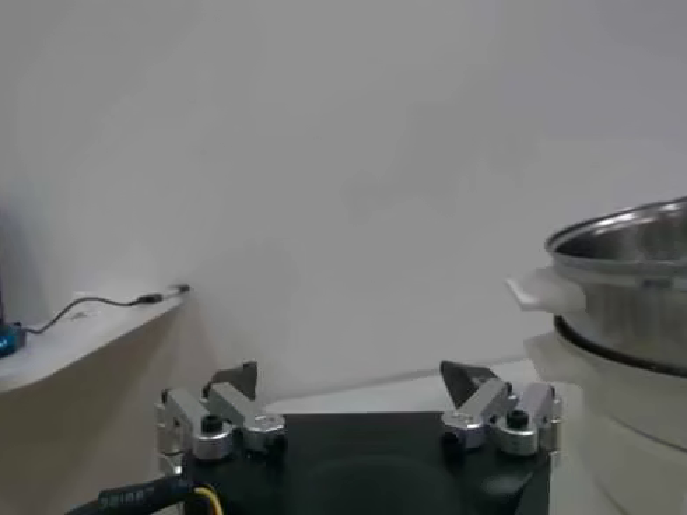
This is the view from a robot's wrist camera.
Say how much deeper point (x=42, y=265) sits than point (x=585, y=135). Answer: 121 mm.
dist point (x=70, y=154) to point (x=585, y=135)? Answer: 808 mm.
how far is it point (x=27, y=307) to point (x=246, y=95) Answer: 546 mm.
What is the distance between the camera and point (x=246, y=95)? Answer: 708 mm.
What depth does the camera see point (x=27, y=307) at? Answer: 798 mm.
